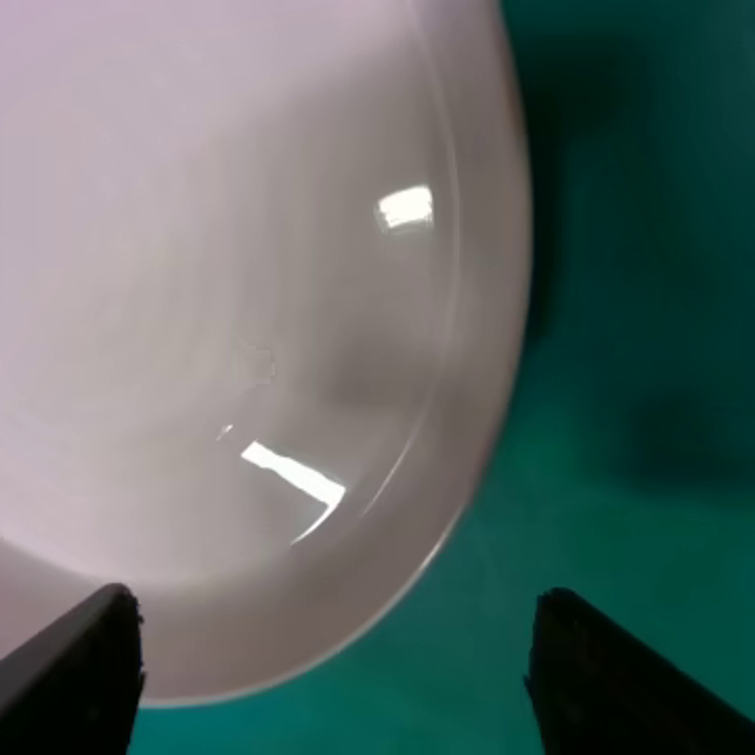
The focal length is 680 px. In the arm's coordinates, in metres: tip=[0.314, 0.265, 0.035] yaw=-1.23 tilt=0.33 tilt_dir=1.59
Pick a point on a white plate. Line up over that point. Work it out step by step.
White plate: at (103, 263)
Going straight down, the gripper lands at: (392, 505)
Error right in the image ~ -0.061 m
Error up in the image ~ 0.042 m
Image right, in the arm's axes = (cos(yaw), sin(yaw)) = (cos(-1.23), sin(-1.23)) = (0.334, -0.942)
Image up, in the arm's axes = (-sin(yaw), cos(yaw)) = (0.942, 0.334)
Move = error right * image right + error up * image up = -0.061 * (0.334, -0.942) + 0.042 * (0.942, 0.334) = (0.019, 0.071) m
Goal = tip + move = (0.314, 0.265) + (0.019, 0.071) = (0.333, 0.336) m
Length of the move = sqrt(0.019**2 + 0.071**2) = 0.073 m
Already lined up (within 0.02 m)? 0.073 >= 0.02, so no
